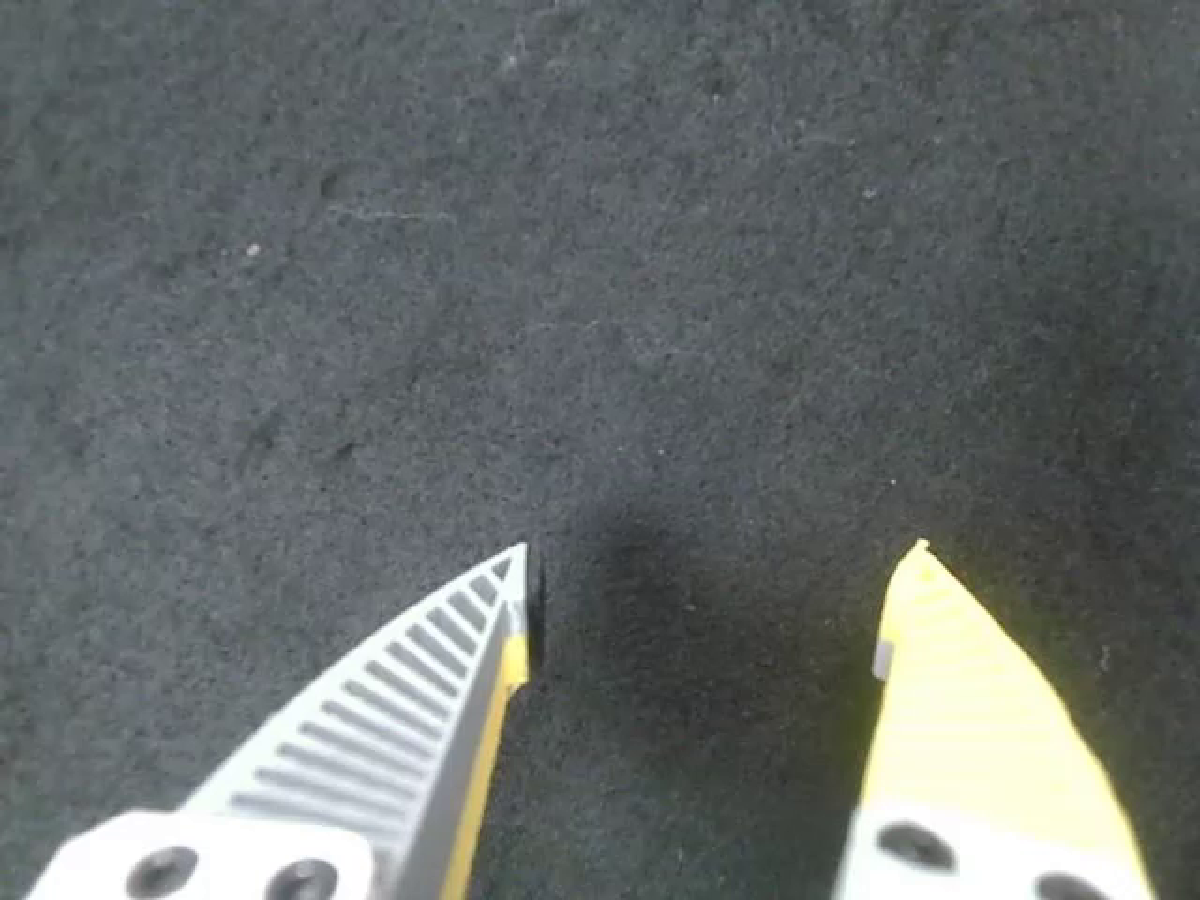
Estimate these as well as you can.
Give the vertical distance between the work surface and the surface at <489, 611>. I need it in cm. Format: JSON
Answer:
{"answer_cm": 3.1}
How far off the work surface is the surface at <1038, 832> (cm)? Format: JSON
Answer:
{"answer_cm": 6.7}
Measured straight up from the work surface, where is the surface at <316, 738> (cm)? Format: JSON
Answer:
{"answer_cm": 5.3}
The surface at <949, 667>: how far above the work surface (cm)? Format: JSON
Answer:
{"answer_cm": 4.2}
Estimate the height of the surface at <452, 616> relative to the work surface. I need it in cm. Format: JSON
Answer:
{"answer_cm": 3.2}
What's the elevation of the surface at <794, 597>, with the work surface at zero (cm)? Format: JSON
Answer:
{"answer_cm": 0.0}
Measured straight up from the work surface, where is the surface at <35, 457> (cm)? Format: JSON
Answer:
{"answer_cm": 0.0}
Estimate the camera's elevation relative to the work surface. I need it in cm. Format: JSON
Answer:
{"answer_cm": 14.1}
